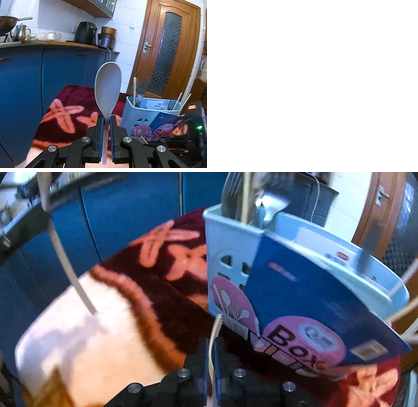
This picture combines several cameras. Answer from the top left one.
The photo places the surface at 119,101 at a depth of 47.4 cm.
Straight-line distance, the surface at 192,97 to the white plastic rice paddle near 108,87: 140.7 cm.
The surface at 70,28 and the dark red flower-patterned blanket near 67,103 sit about 119.9 cm from each other.
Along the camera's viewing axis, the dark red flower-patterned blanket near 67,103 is 37.5 cm out.
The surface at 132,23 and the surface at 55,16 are 106.3 cm apart.
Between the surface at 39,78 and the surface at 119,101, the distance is 46.0 cm.
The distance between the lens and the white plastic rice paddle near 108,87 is 12.0 cm.
